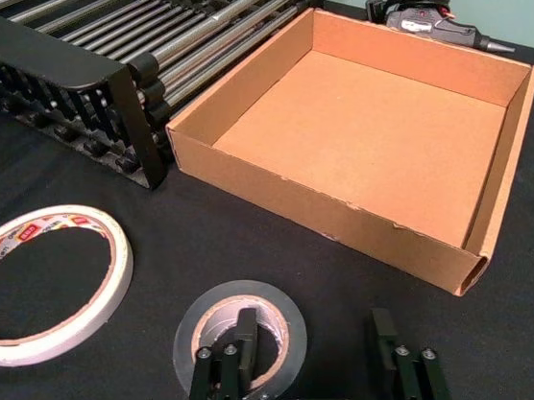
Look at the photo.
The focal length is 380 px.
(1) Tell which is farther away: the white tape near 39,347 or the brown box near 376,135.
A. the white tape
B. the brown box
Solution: B
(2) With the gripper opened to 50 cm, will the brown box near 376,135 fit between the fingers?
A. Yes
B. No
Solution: A
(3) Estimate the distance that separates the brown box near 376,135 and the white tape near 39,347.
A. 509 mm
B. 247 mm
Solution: B
